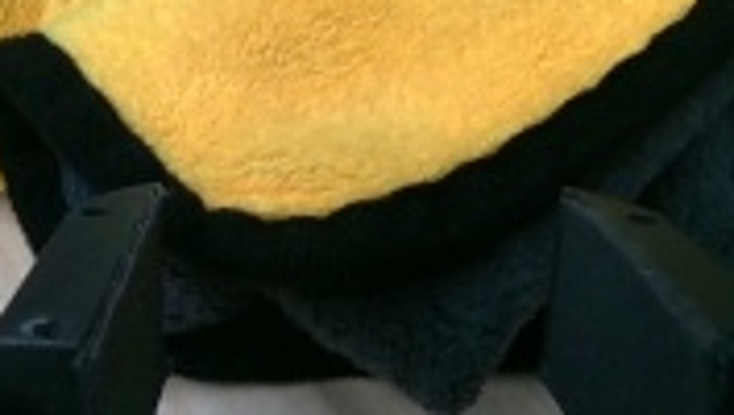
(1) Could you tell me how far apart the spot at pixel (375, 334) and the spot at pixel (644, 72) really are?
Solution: about 62 mm
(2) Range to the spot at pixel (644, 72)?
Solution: about 145 mm
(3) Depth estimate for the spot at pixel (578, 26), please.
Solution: about 162 mm
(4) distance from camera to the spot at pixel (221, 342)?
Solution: about 154 mm
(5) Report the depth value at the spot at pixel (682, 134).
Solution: about 147 mm
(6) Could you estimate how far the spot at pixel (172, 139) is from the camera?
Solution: about 150 mm
